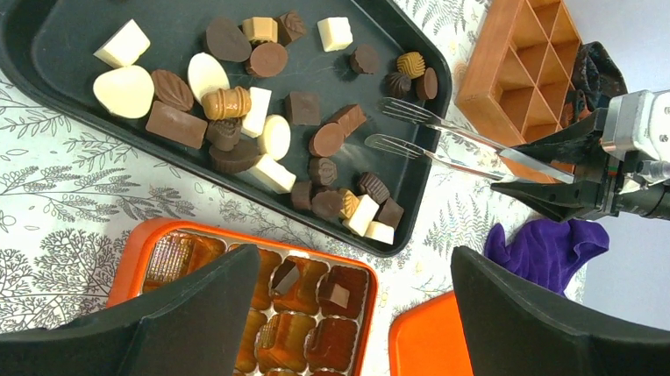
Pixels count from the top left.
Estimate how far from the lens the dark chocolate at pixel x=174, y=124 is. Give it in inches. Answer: Maybe 9.9 inches.
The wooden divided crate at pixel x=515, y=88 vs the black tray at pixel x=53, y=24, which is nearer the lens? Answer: Pretty sure it's the black tray.
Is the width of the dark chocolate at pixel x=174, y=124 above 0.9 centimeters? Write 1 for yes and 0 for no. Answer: 1
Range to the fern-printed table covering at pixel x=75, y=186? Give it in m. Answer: I'd estimate 0.232 meters.
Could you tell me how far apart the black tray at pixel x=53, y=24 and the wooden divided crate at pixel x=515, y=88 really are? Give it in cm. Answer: Best guess: 51.0 centimeters.
